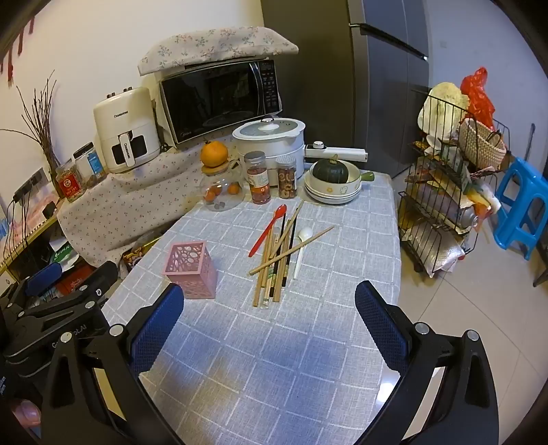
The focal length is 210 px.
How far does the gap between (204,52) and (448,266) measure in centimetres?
109.5

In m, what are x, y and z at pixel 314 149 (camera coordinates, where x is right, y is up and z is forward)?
(0.142, 0.245, 0.630)

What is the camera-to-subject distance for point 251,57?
599 mm

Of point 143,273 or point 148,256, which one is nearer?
point 143,273

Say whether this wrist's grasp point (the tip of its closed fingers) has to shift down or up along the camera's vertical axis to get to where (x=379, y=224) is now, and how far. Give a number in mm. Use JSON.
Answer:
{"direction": "up", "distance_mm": 41}

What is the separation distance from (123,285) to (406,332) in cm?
58.8

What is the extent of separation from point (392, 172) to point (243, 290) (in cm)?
108.7

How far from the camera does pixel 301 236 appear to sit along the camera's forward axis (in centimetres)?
49.9

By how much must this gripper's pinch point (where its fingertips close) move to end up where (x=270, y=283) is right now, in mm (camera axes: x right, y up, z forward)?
(-1, -79, 287)

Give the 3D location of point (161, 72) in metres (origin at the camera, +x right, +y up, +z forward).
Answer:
(-0.353, 0.501, 0.478)

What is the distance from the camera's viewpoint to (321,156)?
636 mm

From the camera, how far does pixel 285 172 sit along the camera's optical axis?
1.901ft

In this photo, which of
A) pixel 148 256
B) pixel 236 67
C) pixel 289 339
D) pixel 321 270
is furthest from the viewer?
pixel 236 67

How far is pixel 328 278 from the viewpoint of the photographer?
41.1cm

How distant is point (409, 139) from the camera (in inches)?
39.73

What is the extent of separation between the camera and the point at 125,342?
0.197ft

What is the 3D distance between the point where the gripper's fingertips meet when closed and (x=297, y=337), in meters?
0.26

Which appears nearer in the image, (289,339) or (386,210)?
(289,339)

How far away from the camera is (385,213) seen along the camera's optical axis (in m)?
0.53

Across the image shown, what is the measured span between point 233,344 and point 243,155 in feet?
1.73

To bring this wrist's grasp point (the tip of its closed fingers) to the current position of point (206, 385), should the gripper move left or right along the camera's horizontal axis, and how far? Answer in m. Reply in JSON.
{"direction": "left", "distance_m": 0.110}

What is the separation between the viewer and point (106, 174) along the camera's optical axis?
1.975 feet

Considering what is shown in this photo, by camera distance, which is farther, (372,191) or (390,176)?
(390,176)

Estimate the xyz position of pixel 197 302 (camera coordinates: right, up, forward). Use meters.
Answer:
(-0.150, -0.157, 0.398)

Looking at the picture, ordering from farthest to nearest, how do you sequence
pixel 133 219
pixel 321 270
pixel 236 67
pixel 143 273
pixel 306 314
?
pixel 133 219, pixel 236 67, pixel 143 273, pixel 321 270, pixel 306 314

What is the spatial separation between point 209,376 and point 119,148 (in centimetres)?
73.4

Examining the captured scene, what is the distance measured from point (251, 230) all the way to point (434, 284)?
2.287 feet
